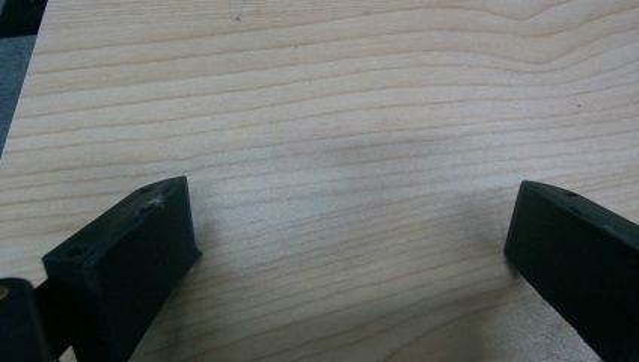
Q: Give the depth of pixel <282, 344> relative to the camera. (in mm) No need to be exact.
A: 95 millimetres
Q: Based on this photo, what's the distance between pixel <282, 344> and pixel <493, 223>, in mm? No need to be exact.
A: 77 millimetres
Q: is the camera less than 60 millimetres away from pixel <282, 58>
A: no
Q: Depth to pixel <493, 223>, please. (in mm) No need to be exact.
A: 107 millimetres
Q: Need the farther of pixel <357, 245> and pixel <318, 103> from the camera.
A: pixel <318, 103>
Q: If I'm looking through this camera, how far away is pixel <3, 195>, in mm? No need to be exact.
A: 112 millimetres
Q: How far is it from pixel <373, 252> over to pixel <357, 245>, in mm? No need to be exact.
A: 5 millimetres
